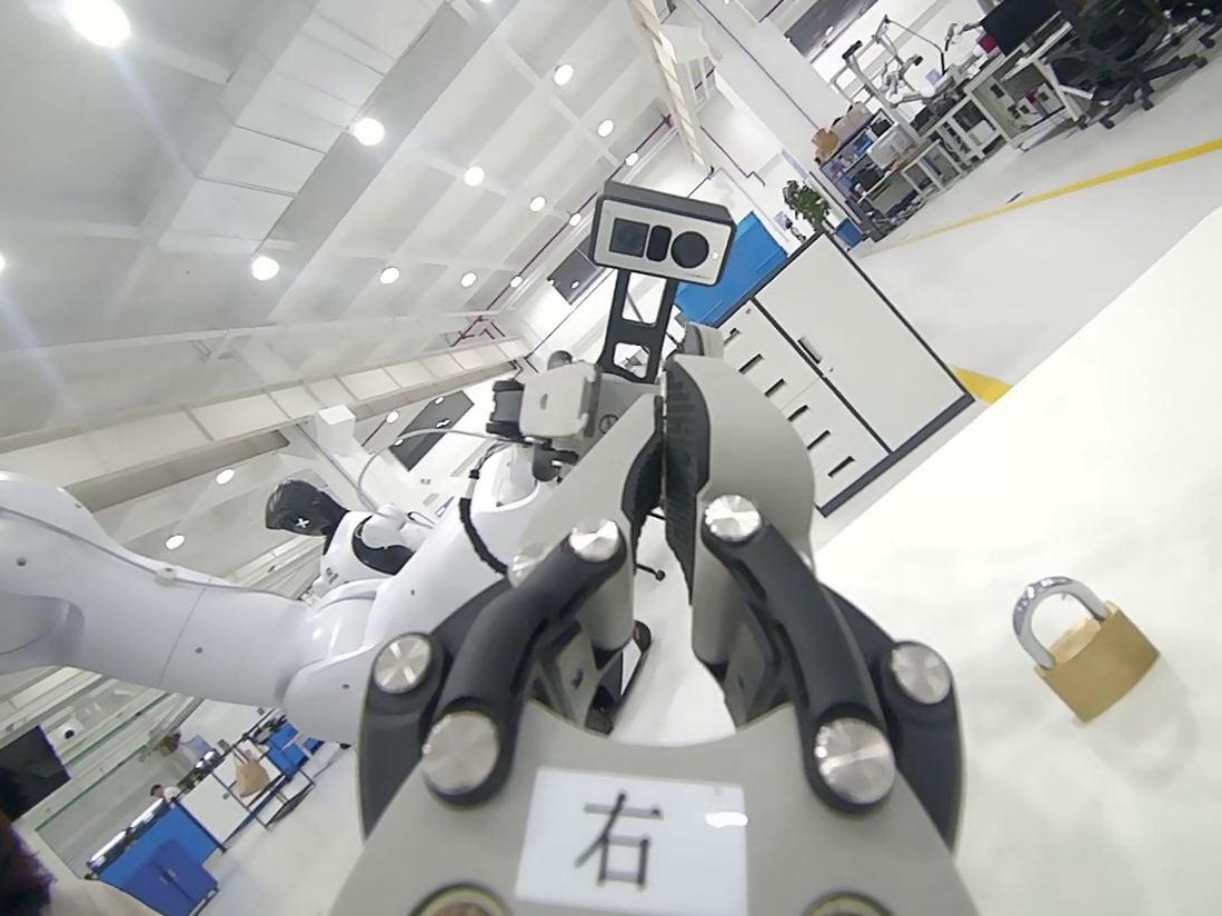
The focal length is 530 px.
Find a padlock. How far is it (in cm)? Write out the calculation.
Pixel: (1094, 666)
Endpoints: (1027, 587), (1126, 692)
Size in the image = sqrt((1126 - 1027)**2 + (692 - 587)**2) = 144 px
Physical size ~ 6.2 cm
Distance from the camera = focal length * physical size / size in the image = 530 * 6.2 / 144 = 22.8 cm
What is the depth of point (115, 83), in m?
2.303
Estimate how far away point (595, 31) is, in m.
4.568
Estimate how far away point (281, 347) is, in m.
4.683
